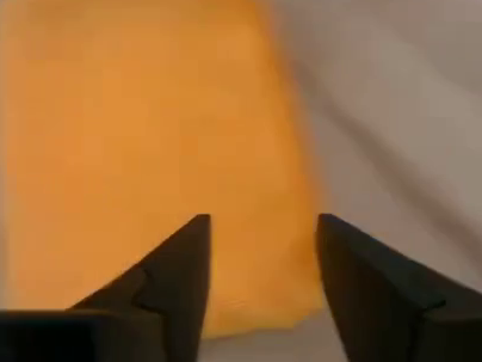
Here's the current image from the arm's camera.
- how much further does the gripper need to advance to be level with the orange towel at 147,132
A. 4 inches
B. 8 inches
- A. 4 inches
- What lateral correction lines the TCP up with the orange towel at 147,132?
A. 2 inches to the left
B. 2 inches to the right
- A. 2 inches to the left
